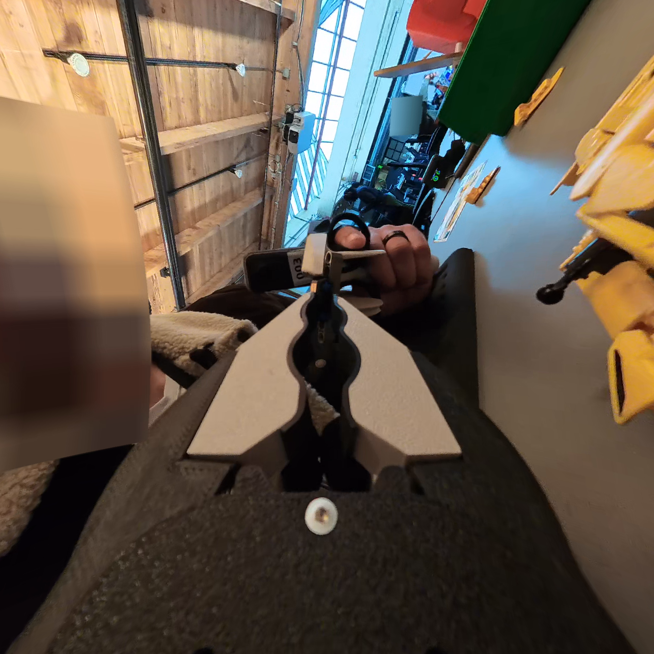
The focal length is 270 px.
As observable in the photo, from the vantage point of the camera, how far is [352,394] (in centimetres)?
7.9

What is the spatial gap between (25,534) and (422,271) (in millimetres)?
362

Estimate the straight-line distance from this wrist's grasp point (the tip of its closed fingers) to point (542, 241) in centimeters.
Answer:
17.2

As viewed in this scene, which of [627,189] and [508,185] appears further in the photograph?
[508,185]

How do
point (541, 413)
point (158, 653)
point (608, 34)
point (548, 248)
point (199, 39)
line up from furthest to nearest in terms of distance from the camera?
point (199, 39)
point (608, 34)
point (548, 248)
point (541, 413)
point (158, 653)

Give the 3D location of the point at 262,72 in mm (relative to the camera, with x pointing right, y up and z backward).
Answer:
(-952, 3773, -4066)

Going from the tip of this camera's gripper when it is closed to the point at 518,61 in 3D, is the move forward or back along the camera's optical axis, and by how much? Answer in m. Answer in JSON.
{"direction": "forward", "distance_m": 0.193}

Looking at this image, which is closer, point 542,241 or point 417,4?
point 542,241

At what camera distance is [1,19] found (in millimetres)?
1685

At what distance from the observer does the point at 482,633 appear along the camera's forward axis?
0.124ft

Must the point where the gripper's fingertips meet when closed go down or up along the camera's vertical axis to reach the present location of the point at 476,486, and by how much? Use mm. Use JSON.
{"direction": "down", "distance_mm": 49}

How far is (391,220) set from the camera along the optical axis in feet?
13.05

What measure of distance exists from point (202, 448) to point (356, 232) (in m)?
0.18

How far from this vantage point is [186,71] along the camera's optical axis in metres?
3.00

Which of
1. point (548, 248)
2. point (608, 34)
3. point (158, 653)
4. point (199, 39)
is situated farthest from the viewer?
point (199, 39)

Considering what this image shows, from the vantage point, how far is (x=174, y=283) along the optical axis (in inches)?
143.77

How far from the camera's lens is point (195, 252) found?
4.28 m

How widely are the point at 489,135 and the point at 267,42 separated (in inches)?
201.26

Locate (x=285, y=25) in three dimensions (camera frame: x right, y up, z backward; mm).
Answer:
(-587, 4274, -3892)

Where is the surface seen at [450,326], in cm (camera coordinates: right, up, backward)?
(11.3, 0.1, -25.1)

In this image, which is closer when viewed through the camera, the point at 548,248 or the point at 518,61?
the point at 548,248

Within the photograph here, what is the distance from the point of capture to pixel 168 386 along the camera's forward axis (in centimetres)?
33.3

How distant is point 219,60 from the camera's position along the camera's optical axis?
3.32 metres

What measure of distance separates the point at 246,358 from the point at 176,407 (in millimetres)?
25

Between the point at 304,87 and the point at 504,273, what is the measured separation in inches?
223.69

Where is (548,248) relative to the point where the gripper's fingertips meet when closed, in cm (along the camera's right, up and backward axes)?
(15.3, 3.8, -3.6)

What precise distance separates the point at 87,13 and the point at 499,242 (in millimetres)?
3480
